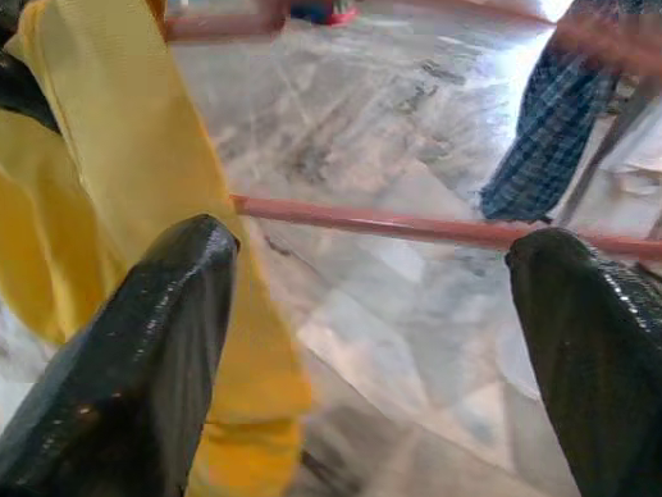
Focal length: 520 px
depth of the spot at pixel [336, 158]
1407 mm
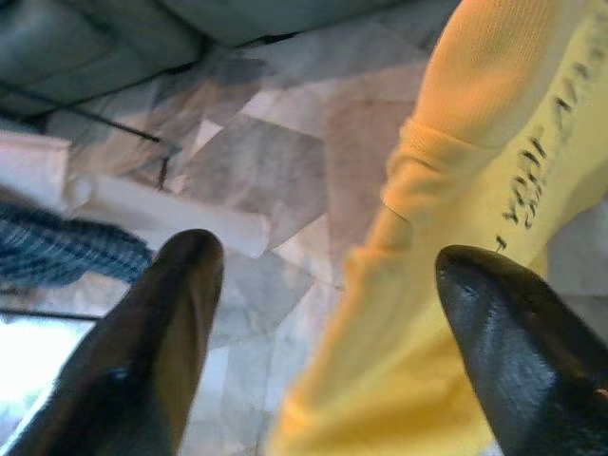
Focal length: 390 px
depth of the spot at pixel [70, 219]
506 mm
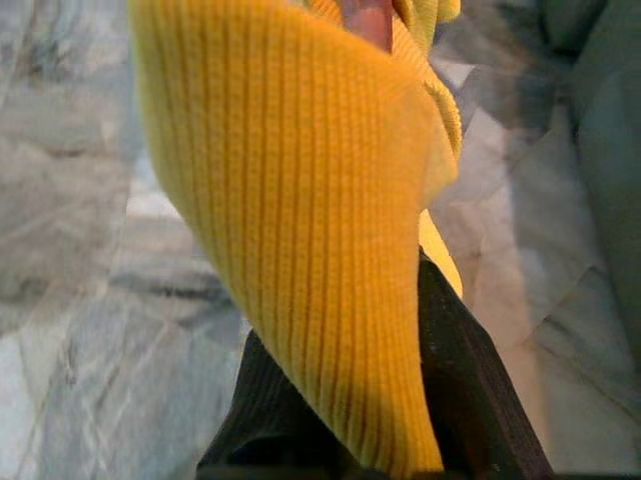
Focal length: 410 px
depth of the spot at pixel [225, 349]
708 mm
